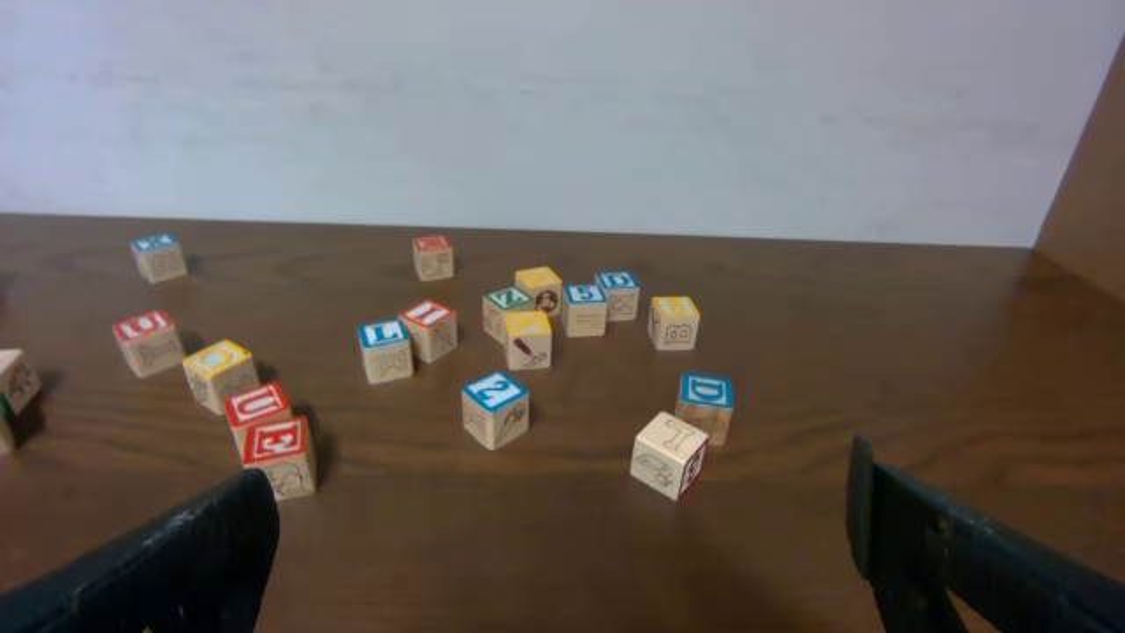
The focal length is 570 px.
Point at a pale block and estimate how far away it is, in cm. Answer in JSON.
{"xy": [670, 447], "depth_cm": 30.6}
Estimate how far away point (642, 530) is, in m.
0.295
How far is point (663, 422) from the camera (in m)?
0.321
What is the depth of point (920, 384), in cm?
41.6
